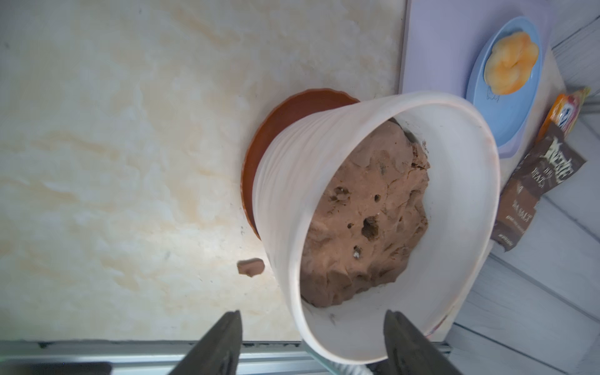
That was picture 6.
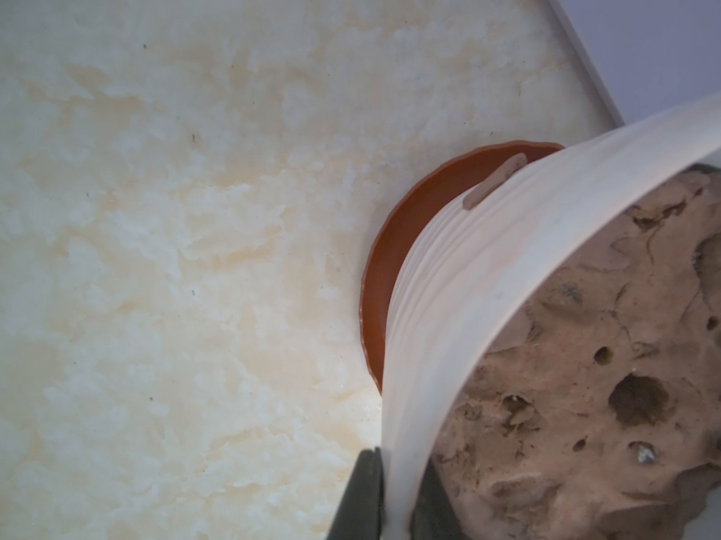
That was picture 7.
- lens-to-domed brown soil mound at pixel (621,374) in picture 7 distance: 4.4 inches
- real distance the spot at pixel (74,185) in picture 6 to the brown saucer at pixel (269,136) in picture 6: 7.4 inches
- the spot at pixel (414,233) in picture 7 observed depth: 8.0 inches
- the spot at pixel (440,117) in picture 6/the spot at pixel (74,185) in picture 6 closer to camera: the spot at pixel (440,117) in picture 6
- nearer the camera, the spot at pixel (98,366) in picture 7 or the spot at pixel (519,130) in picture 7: the spot at pixel (519,130) in picture 7
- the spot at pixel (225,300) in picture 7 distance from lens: 9.2 inches
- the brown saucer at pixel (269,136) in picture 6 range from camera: 9.4 inches
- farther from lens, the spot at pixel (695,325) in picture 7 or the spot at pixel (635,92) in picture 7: the spot at pixel (635,92) in picture 7
